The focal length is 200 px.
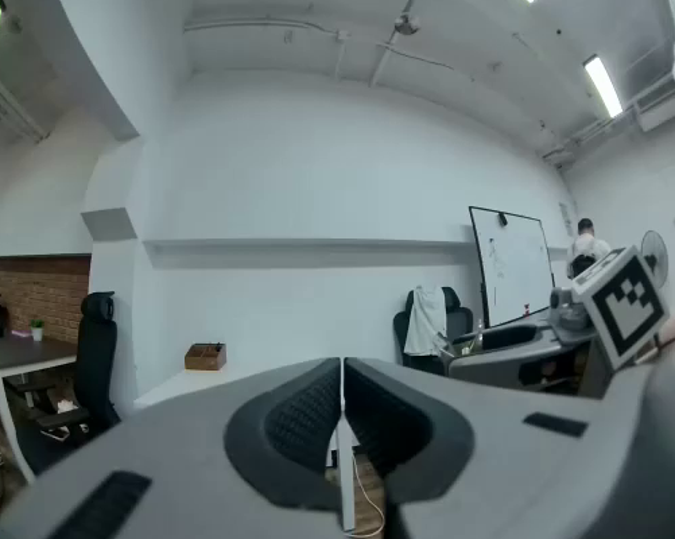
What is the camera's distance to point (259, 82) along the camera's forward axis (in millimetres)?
1241

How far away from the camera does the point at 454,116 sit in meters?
1.681

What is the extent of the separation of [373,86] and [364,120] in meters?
0.515

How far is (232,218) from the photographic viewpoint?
1.090 metres

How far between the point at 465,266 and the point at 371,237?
3.281 feet

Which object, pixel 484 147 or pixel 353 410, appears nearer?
pixel 353 410

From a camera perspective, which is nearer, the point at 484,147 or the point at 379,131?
the point at 379,131

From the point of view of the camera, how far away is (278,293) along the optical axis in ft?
4.115

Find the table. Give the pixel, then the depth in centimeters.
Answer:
[181,382], 75.9 centimeters

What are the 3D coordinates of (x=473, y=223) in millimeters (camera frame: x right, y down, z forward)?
(1030, -339, 1344)

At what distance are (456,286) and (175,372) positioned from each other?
7.011 ft

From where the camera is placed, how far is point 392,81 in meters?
1.405

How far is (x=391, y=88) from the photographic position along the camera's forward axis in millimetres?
1484

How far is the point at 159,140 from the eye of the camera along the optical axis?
3.239ft

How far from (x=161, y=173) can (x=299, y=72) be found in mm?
1422

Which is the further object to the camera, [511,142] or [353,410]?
[511,142]

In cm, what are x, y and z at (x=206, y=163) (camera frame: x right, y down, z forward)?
(-85.7, -67.9, 108.7)

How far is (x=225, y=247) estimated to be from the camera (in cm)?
122.3
